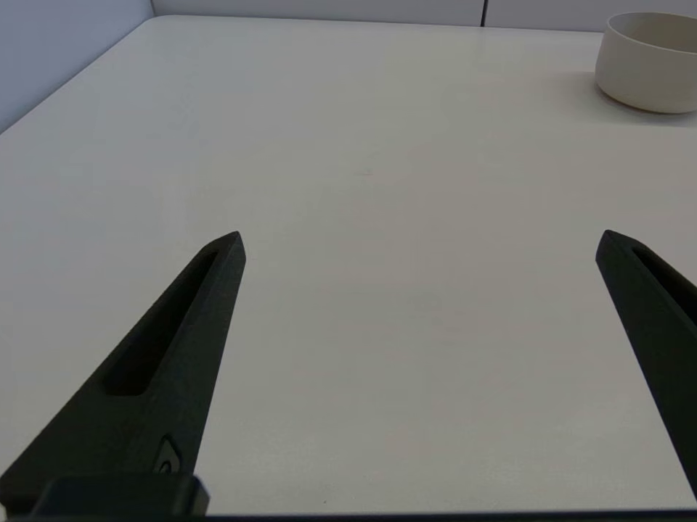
d_depth(the surface at x=365, y=141, the surface at x=138, y=204) = 5.4 centimetres
the bowl at x=668, y=61 range from camera = 35.1 centimetres
the surface at x=210, y=425 range from camera = 19.1 centimetres
estimated depth of the surface at x=161, y=196 = 31.1 centimetres
measured distance the surface at x=518, y=138 to the bowl at x=668, y=61 = 13.6 centimetres
measured depth of the surface at x=518, y=138 = 36.0 centimetres
